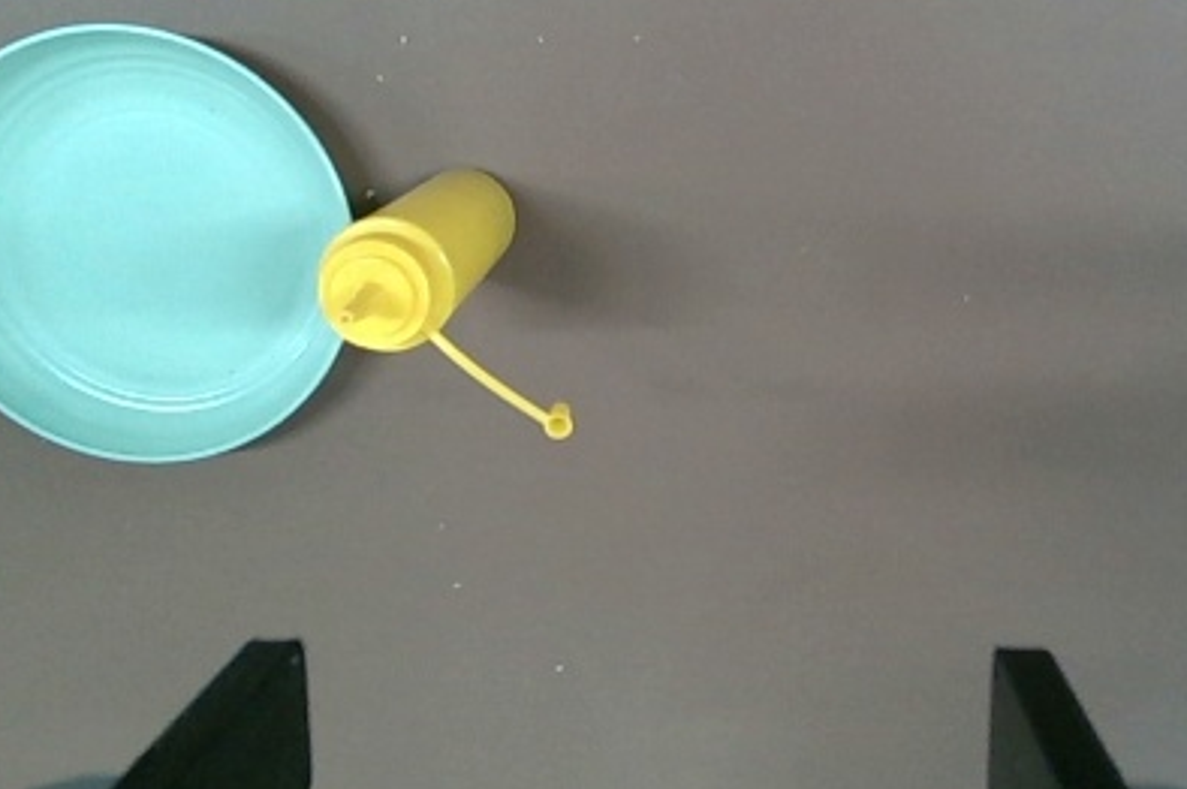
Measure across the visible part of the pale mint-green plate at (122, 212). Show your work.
Actual size ≈ 19.6 cm
Edge pixels: (106, 456), (138, 29)
Size in the image = √((138 - 106)² + (456 - 29)²) = 428 px
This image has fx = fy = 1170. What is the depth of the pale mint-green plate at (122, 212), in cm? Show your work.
Distance = focal length × actual size / size in the image = 1170 × 19.6 / 428 = 53.6 cm
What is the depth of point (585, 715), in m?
0.594
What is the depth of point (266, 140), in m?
0.517
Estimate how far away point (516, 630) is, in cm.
58.3
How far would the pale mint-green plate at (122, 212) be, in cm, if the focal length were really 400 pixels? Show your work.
Distance = focal length × actual size / size in the image = 400 × 19.6 / 428 = 18.3 cm
